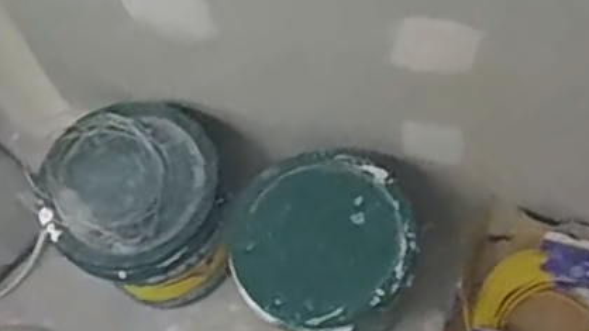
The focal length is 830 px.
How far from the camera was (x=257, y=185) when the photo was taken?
129.8cm

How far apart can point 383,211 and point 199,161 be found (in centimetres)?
31.4

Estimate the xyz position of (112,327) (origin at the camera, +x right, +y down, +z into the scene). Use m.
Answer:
(-0.334, 0.297, 1.531)

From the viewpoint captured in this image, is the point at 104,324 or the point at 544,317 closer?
the point at 544,317

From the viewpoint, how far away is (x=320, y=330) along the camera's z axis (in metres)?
1.245

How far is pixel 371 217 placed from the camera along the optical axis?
1.282 meters

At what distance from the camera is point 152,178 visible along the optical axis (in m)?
1.354

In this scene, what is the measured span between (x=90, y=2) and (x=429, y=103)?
549 mm

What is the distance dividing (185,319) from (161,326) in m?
0.046

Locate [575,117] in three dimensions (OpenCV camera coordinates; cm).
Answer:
(42.8, -7.3, 125.7)

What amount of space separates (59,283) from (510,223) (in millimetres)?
813

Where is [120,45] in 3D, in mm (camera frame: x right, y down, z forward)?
(-280, -192, 1381)

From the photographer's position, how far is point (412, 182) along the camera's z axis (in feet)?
4.727

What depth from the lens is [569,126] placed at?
127.0cm

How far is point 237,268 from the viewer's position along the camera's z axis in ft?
4.229

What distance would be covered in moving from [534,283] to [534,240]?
0.077 m

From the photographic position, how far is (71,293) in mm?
1531

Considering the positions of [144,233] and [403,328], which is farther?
[403,328]

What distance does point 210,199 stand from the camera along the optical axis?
1345 millimetres

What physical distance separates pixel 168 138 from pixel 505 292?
61.5 cm
